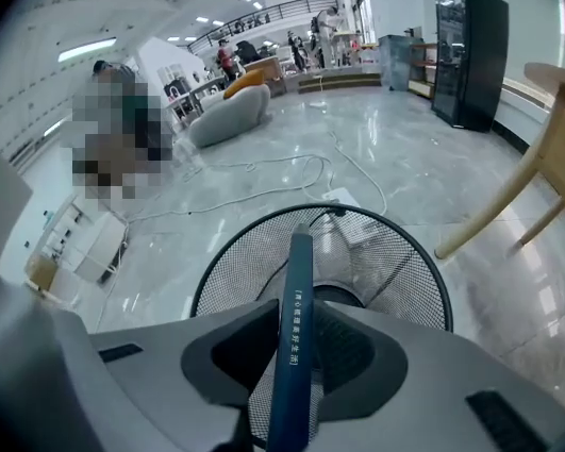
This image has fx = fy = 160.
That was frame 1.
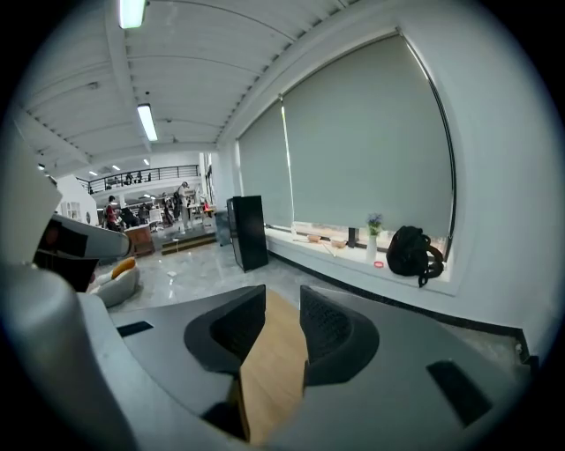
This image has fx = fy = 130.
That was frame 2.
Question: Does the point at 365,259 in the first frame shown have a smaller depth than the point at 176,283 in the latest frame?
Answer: Yep

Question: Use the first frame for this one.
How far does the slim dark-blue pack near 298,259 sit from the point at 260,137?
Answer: 1283 millimetres

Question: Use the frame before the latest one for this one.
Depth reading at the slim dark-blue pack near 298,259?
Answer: 128 millimetres

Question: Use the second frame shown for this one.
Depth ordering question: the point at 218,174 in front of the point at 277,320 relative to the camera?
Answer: Nope

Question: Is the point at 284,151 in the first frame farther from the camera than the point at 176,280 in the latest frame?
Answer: Nope

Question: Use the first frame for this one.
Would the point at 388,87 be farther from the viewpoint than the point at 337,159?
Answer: Yep

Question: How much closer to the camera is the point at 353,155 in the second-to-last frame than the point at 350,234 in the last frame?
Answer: 619 millimetres

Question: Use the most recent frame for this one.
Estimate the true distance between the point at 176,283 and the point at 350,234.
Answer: 2310 millimetres

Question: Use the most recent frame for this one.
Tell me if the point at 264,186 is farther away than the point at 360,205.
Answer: Yep

